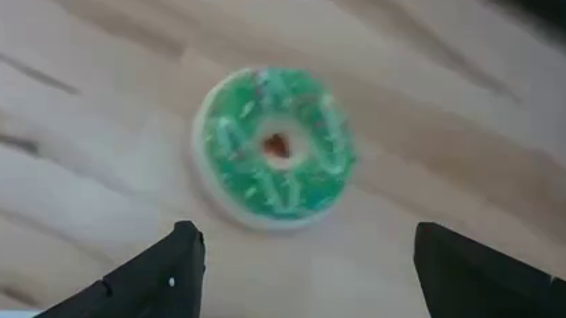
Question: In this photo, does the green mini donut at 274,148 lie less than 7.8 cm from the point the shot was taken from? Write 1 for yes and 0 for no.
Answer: 0

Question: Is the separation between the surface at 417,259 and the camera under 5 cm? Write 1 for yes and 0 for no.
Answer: 0

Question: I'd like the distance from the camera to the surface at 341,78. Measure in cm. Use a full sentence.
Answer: The distance from the camera to the surface at 341,78 is 16 cm.

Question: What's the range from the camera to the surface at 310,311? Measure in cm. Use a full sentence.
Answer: Judging by eye, the surface at 310,311 is 13 cm from the camera.

